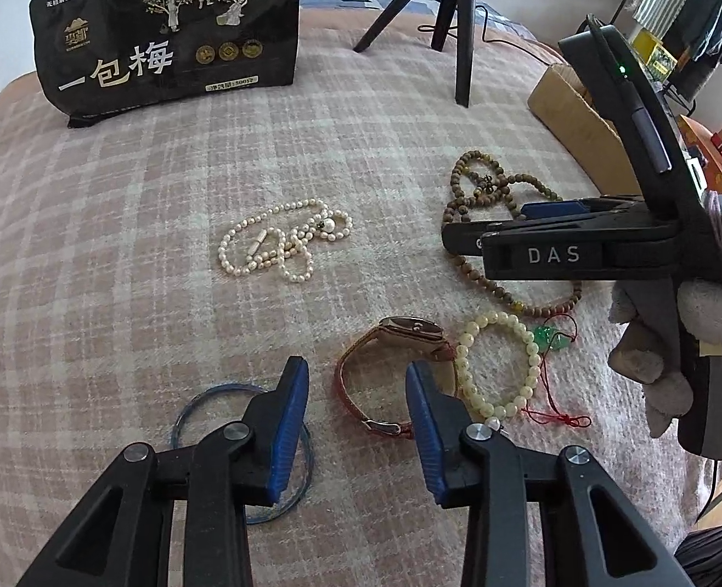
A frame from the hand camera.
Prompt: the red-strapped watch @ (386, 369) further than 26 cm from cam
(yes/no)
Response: no

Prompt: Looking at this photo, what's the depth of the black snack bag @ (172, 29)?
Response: Somewhere near 17.2 cm.

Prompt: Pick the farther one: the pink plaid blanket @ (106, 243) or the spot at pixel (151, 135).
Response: Farther: the spot at pixel (151, 135)

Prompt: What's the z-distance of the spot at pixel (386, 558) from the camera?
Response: Somewhere near 12.9 cm.

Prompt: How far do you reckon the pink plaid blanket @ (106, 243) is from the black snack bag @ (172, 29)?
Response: They're about 17.6 cm apart.

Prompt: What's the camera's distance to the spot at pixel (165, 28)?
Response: Somewhere near 16.8 cm.

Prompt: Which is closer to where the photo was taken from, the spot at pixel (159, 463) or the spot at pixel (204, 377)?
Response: The spot at pixel (159, 463) is closer to the camera.

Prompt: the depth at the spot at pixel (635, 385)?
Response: 18.7 cm or so.

